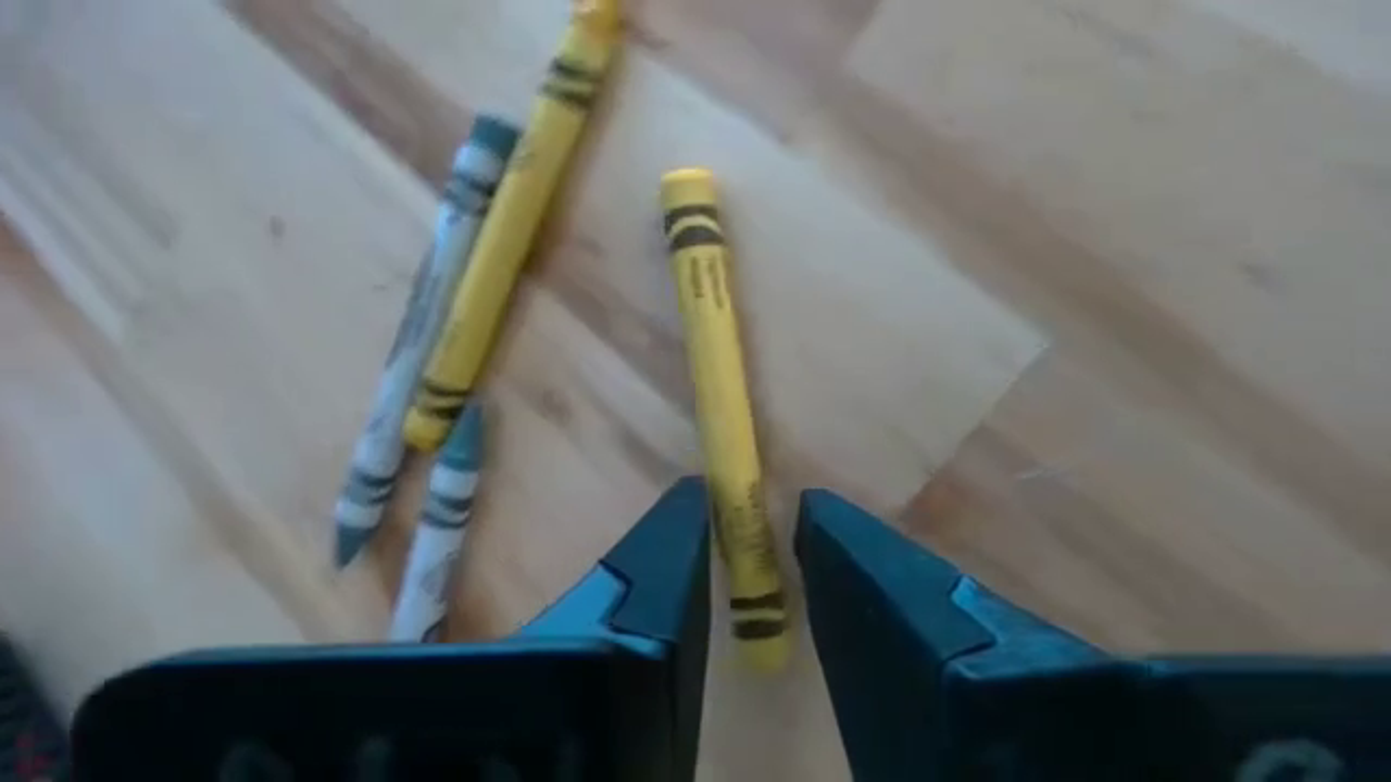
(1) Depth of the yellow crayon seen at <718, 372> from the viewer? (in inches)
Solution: 4.1 in
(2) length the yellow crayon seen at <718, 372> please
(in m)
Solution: 0.076 m
